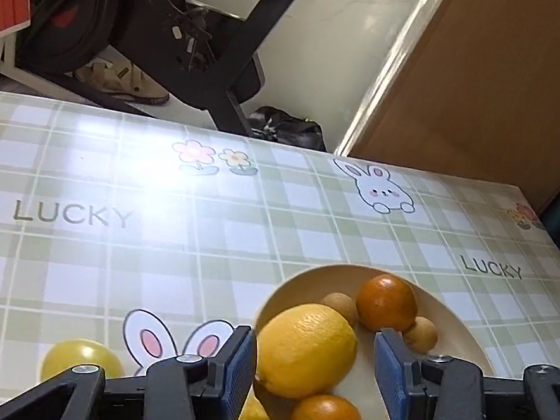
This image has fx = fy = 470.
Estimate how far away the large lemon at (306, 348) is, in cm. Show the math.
Actual size ≈ 5.3 cm
Endpoints: (306, 303), (306, 395)
Size in pixels = 395 - 303 = 92 px
Distance from the camera = focal length × actual size / size in pixels = 470 × 5.3 / 92 = 27.1 cm
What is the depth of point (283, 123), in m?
1.284
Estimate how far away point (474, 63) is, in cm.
59.7
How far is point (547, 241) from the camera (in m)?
0.590
